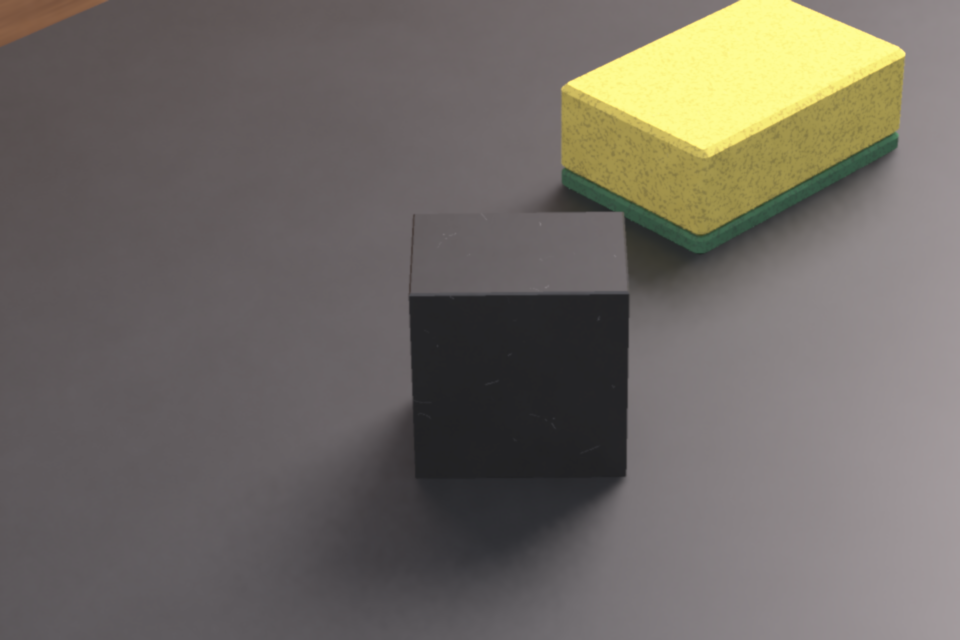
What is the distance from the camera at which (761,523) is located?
731 millimetres

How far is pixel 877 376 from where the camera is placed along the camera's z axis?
78.8 cm

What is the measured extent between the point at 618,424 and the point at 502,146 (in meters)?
0.19

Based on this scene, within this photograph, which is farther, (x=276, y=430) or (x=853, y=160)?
(x=853, y=160)

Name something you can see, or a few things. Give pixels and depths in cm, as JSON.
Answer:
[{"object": "block", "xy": [519, 345], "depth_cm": 72.5}]

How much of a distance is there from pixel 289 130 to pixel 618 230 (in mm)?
204

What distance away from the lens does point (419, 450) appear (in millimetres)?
745

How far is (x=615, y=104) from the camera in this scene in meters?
0.85

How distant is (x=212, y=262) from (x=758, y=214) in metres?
0.17

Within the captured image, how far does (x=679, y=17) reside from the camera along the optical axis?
3.211 ft

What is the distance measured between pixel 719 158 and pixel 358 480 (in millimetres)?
162

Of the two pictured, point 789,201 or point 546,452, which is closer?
point 546,452

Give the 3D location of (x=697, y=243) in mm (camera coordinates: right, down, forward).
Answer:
(67, -24, 842)

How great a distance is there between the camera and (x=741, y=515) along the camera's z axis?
0.73m

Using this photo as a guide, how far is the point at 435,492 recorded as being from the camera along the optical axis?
0.74m

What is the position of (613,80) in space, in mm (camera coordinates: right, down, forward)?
(42, -76, 863)

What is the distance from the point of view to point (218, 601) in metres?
0.71
